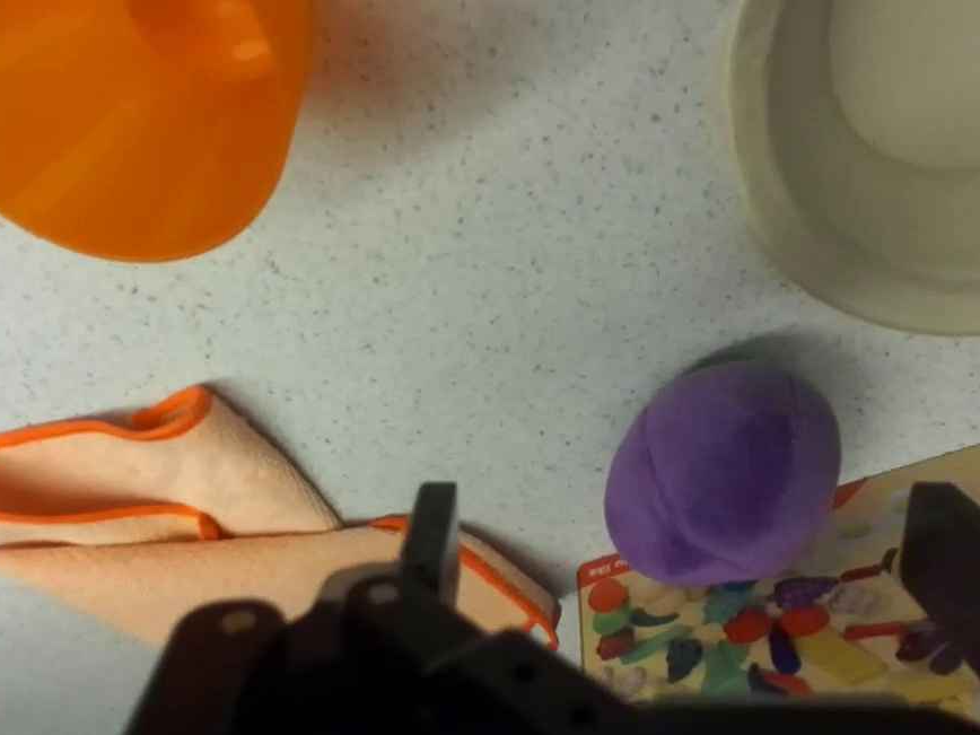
Operator: If the gripper is at the image centre, which way, left or right, must it move in the image to reach the purple plush toy?
Robot: right
Operator: To look directly at the purple plush toy, should a person sharing the camera's viewpoint turn left or right?
Robot: right
